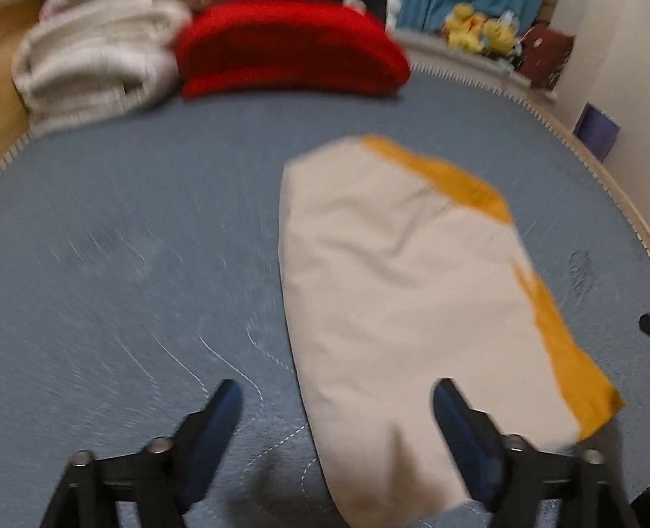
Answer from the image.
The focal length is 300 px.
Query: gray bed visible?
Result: yes
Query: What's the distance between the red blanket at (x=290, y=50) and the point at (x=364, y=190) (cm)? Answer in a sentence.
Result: As the crow flies, the red blanket at (x=290, y=50) to the point at (x=364, y=190) is 53.4 cm.
